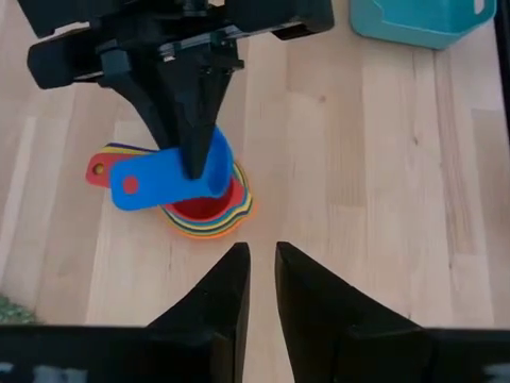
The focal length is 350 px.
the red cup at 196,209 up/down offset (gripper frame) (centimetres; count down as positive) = 5.8
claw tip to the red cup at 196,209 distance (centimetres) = 19.4
